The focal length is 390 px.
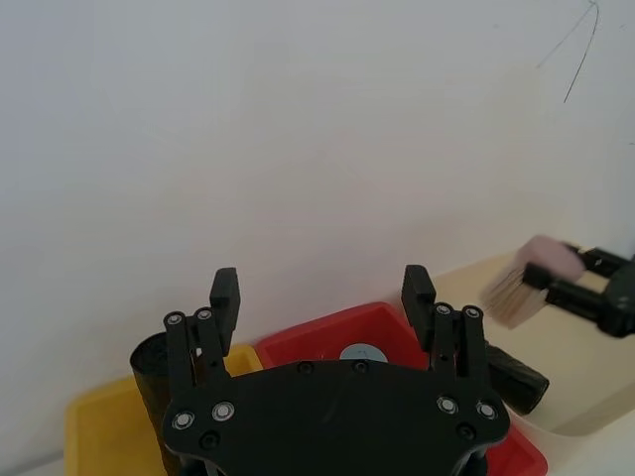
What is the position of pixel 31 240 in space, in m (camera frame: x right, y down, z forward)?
(-0.203, 0.001, 0.275)

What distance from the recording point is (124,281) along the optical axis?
1.070ft

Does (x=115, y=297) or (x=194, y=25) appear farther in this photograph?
(x=115, y=297)

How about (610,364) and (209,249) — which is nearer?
(209,249)

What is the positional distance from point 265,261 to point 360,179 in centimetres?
12.9

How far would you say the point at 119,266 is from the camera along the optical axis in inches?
12.51

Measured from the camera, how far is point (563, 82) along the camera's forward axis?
468 millimetres

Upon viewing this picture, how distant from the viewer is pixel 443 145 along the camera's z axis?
435 millimetres

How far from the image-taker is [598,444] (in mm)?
401

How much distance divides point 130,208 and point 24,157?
0.243 ft

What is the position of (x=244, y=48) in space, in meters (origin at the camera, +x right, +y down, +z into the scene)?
(-0.054, -0.143, 0.289)

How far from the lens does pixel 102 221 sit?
295mm

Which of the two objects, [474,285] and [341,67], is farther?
[474,285]

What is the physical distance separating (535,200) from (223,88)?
0.489 meters

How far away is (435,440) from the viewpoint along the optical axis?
95mm

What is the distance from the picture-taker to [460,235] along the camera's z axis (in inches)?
21.31

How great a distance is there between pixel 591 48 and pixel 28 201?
59.4cm
